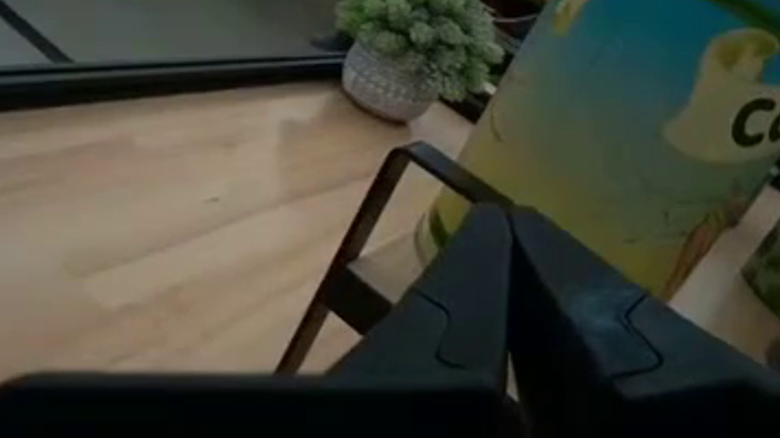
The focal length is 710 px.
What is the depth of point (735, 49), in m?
0.14
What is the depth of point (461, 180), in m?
0.15
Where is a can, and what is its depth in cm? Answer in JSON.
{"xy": [682, 58], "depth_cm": 14.3}
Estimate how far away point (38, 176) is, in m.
0.37
